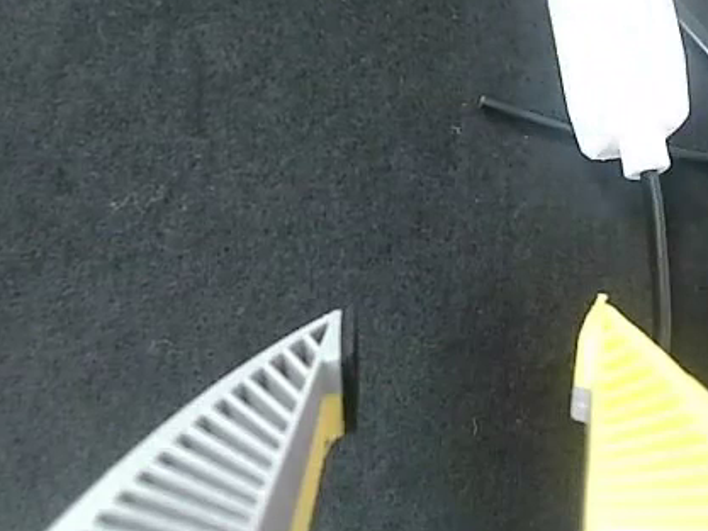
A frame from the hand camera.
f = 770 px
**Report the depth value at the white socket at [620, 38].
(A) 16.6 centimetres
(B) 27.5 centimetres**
(A) 16.6 centimetres

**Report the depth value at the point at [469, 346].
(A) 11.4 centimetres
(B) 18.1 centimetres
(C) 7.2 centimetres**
(B) 18.1 centimetres

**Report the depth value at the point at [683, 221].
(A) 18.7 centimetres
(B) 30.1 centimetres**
(A) 18.7 centimetres

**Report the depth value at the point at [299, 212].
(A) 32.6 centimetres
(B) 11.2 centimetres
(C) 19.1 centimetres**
(C) 19.1 centimetres

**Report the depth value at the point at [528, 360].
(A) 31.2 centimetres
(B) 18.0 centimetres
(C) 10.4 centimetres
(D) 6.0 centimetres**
(B) 18.0 centimetres

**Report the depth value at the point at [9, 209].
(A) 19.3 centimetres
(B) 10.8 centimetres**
(A) 19.3 centimetres

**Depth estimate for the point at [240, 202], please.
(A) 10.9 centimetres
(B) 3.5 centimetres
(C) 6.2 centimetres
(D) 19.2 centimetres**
(D) 19.2 centimetres

